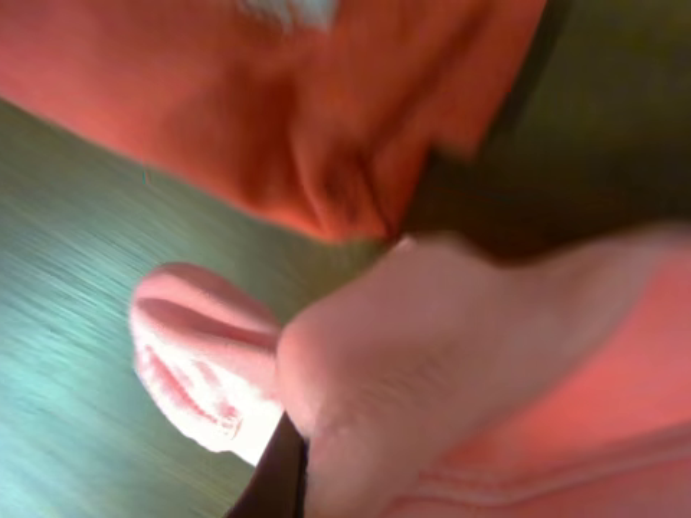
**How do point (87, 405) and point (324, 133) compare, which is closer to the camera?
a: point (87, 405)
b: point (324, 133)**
b

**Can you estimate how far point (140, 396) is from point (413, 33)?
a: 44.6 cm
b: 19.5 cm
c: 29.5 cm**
b

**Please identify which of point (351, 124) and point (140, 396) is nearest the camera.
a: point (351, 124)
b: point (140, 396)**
a

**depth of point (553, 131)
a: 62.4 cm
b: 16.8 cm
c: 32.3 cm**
b

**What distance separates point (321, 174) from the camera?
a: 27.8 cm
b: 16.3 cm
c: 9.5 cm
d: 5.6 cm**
b

